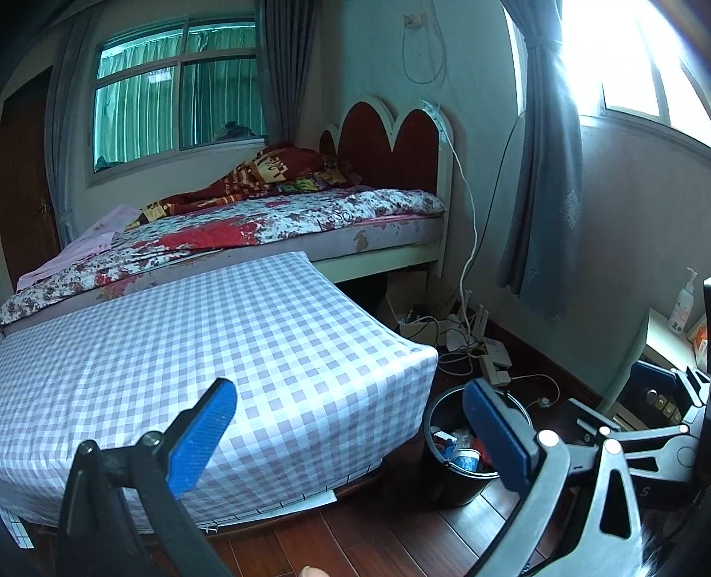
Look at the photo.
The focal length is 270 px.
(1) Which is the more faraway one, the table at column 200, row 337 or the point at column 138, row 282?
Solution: point at column 138, row 282
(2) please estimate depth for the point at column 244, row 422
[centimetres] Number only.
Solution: 26.8
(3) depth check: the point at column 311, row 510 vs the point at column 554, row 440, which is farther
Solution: point at column 311, row 510
